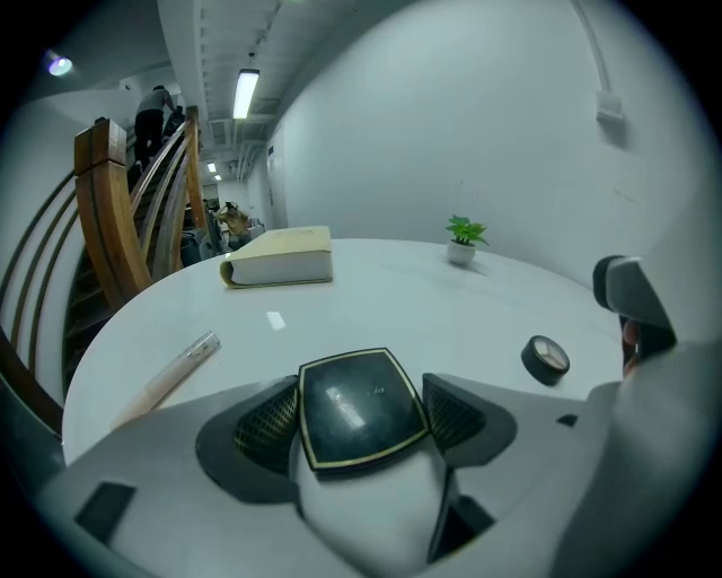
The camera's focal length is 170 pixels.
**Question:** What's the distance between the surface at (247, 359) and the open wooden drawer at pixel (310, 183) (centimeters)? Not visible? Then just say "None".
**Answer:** None

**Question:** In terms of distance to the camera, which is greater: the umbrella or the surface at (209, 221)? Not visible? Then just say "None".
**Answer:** None

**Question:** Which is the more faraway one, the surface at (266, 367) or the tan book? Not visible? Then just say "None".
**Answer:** the tan book

